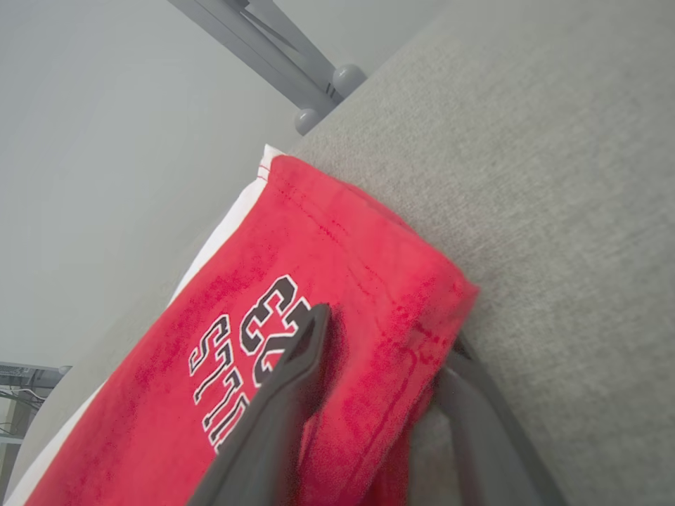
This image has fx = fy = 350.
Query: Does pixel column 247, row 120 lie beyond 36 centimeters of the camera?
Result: yes
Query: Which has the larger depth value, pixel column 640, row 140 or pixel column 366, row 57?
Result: Pixel column 366, row 57 is the farther one.
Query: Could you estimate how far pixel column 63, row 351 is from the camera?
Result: I'd say 87.1 centimeters.
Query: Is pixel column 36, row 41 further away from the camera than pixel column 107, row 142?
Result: no
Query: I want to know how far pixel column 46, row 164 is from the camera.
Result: About 48.5 centimeters.
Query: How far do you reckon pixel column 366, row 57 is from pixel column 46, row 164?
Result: My estimate is 44.5 centimeters.
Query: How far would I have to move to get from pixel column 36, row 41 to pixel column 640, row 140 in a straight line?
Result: Around 52.2 centimeters, point to point.
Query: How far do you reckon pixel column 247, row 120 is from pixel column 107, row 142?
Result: That's roughly 18.2 centimeters.
